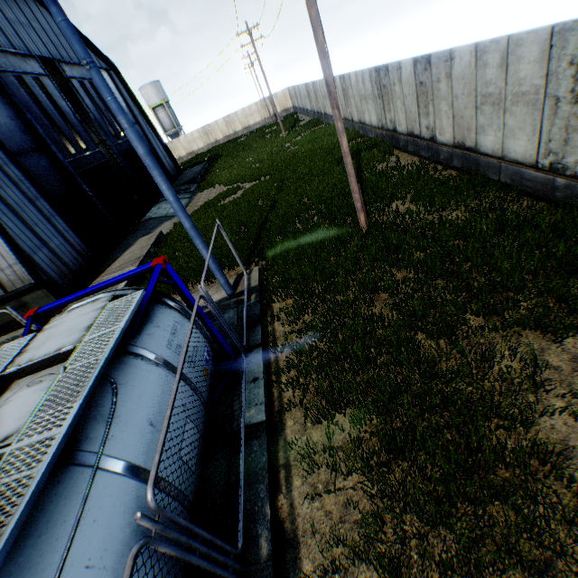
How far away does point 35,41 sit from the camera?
1803cm

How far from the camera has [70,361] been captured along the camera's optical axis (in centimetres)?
362

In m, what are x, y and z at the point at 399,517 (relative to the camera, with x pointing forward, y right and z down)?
(3.57, 1.37, 2.82)

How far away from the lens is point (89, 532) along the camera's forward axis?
257 centimetres

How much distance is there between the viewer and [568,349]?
15.3ft

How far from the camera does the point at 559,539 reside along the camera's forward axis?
319 centimetres

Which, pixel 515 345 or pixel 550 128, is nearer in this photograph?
pixel 515 345

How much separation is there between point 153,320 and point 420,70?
1274cm

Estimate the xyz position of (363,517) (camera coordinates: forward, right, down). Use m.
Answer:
(3.59, 0.93, 2.83)

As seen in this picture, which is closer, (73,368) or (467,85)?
(73,368)

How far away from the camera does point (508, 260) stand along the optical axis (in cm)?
618

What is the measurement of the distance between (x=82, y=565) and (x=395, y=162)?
15081 millimetres

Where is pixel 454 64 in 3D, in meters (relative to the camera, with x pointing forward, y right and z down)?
(8.97, 5.14, -6.96)

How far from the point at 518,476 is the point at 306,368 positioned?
3554 mm

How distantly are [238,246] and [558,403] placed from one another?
10633 mm

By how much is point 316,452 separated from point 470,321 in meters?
3.87

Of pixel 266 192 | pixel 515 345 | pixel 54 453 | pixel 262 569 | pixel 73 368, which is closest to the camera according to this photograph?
pixel 54 453

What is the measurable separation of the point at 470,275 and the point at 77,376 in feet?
22.9

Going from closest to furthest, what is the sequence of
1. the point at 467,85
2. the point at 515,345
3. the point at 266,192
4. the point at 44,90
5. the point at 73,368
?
the point at 73,368 → the point at 515,345 → the point at 467,85 → the point at 266,192 → the point at 44,90

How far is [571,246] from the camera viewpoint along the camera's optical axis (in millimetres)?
5652

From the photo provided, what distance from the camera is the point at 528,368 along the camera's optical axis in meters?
4.65

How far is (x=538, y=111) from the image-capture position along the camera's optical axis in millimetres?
6871
